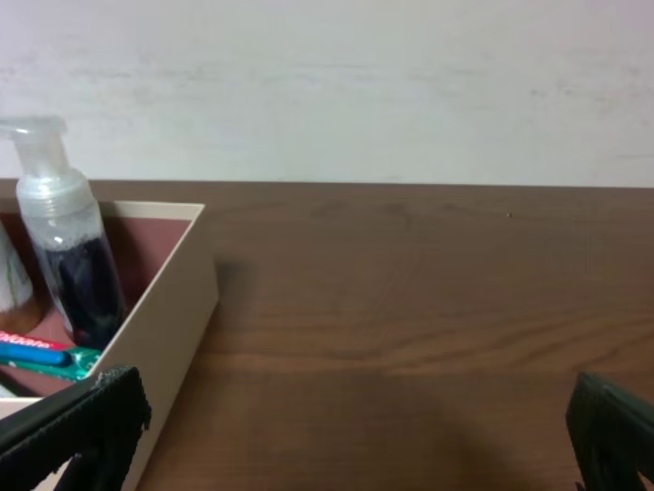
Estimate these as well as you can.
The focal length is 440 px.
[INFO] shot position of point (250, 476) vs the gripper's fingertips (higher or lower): Lower.
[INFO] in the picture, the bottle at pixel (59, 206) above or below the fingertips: Above.
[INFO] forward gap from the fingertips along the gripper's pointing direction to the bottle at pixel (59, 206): 0.19 m.
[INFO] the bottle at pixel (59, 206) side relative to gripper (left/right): Left.
